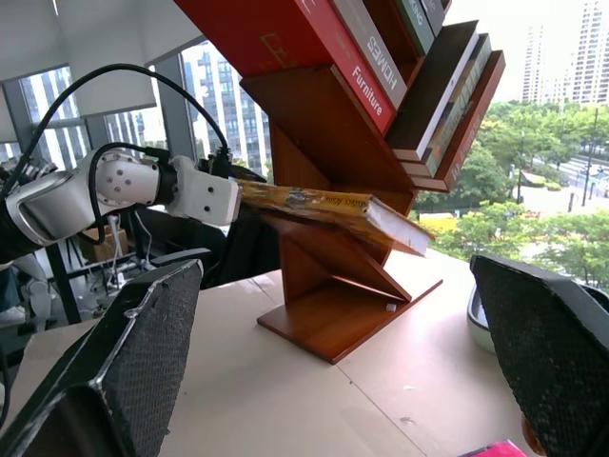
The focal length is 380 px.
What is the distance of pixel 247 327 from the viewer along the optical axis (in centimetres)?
53.9

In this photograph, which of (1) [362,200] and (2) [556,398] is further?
(1) [362,200]

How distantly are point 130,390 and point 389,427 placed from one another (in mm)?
353

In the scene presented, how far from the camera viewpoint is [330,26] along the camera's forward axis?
0.304 metres

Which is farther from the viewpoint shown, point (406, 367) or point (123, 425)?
point (406, 367)

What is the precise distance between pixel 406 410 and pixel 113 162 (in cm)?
36.3

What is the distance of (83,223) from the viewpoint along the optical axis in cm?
33.4

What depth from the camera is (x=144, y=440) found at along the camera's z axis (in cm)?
6.5

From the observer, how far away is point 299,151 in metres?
0.499

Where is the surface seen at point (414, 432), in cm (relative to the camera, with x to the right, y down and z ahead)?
(10.6, 18.9, 34.4)

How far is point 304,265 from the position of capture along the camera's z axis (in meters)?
0.598

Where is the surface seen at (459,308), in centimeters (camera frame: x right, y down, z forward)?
(22.7, 11.5, 53.3)

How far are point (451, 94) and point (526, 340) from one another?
0.386 m

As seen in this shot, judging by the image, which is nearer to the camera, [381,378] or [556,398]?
[556,398]

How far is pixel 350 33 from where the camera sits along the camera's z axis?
1.053 ft

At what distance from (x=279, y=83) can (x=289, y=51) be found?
42 mm

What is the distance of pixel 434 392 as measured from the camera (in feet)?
1.270
